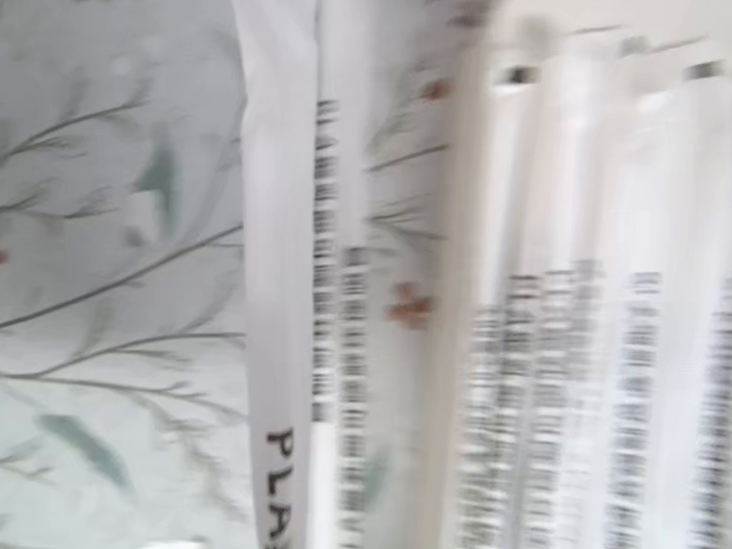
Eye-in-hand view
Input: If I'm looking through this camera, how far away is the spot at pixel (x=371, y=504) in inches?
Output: 7.6 inches
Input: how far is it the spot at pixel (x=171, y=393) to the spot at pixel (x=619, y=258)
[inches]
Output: 5.4 inches
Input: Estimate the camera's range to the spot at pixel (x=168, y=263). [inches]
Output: 6.9 inches
